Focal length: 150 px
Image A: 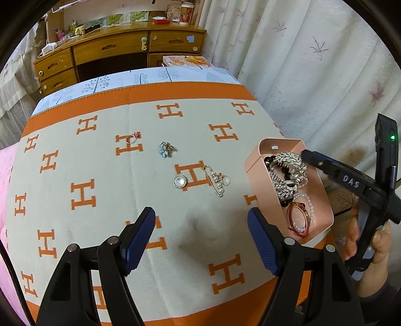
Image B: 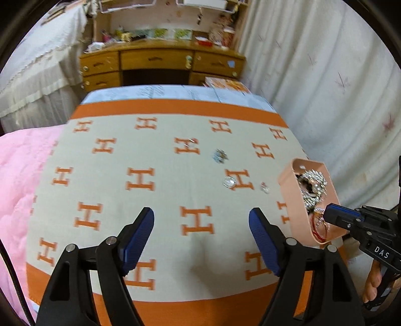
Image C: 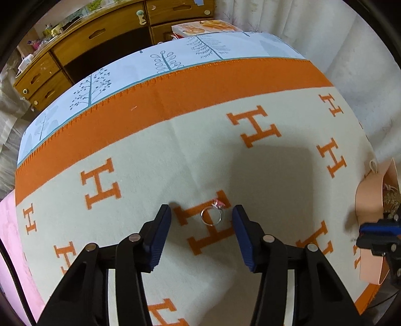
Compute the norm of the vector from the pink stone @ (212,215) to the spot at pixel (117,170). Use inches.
3.9 inches
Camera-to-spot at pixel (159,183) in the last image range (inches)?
5.2 inches
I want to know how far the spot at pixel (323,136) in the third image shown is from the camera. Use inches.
5.8 inches
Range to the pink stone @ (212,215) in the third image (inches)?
4.9 inches
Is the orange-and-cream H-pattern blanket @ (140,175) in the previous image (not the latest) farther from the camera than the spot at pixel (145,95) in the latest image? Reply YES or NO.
YES
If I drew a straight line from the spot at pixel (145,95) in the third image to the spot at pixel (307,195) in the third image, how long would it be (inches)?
8.4 inches
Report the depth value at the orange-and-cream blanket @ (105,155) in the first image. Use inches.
8.5 inches
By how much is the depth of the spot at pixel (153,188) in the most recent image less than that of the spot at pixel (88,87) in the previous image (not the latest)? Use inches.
27.1 inches
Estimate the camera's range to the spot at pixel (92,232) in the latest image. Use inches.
4.6 inches
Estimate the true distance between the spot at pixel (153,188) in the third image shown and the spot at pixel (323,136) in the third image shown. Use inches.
8.3 inches
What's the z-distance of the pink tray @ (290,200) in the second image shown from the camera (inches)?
9.5 inches
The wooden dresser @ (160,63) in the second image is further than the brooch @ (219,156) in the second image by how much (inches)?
20.1 inches
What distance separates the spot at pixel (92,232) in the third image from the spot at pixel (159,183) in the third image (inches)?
3.5 inches
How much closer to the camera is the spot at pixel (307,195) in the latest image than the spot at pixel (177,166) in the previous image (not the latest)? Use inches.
5.5 inches
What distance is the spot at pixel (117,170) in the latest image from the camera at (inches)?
5.4 inches
